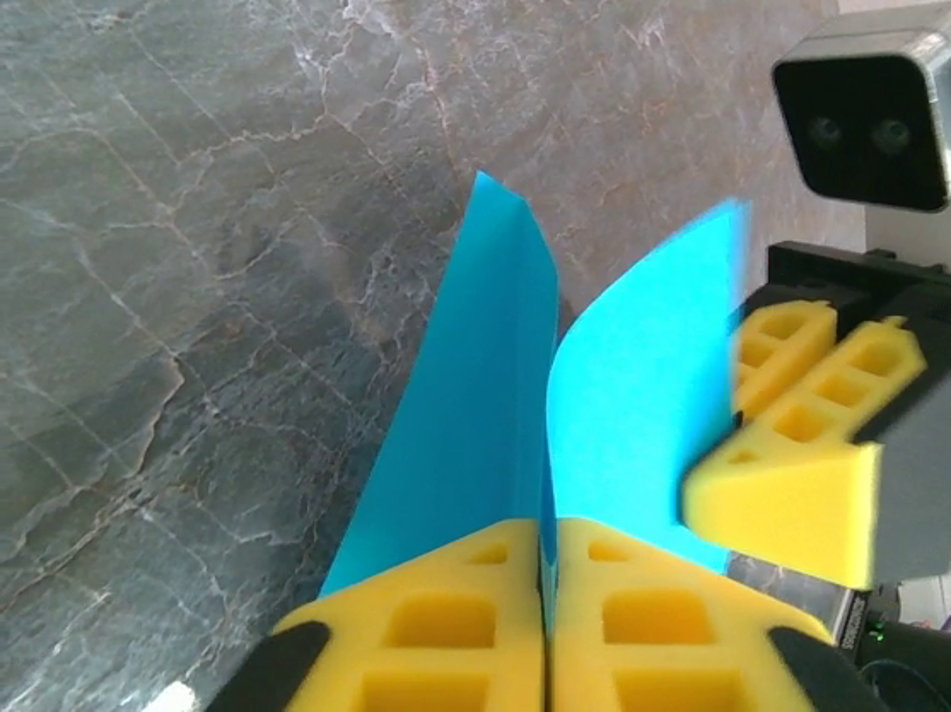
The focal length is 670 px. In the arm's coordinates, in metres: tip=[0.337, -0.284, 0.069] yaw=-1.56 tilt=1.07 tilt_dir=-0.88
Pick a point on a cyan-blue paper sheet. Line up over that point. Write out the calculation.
Cyan-blue paper sheet: at (632, 408)
Spot straight below the gripper: (354, 522)
Error right in the image ≈ 0.032 m
Error up in the image ≈ 0.020 m
Image right, in the arm's axes = (cos(yaw), sin(yaw)) = (cos(-1.56), sin(-1.56)) = (0.011, -1.000)
Image up, in the arm's axes = (-sin(yaw), cos(yaw)) = (1.000, 0.011)
Move = error right × image right + error up × image up = 0.032 × (0.011, -1.000) + 0.020 × (1.000, 0.011) = (0.020, -0.032) m
Target = tip + move = (0.337, -0.284) + (0.020, -0.032) = (0.357, -0.316) m
Length of the move = √(0.020² + (-0.032)²) = 0.038 m
Lined up before the move (within 0.02 m)? 0.038 ≥ 0.02, so no
